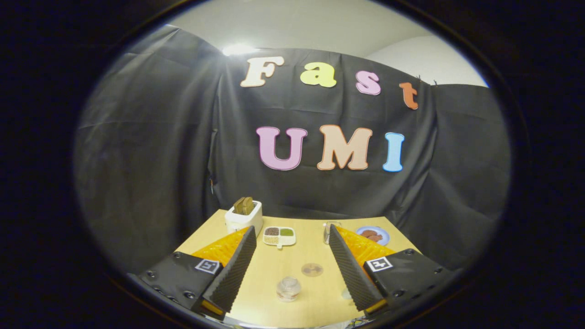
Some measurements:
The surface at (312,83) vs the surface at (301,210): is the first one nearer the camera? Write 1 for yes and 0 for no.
1
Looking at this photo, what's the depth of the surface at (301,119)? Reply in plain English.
Around 846 mm.
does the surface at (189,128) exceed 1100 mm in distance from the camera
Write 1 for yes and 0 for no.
0
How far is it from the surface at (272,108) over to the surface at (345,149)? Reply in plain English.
It comes to 535 mm.
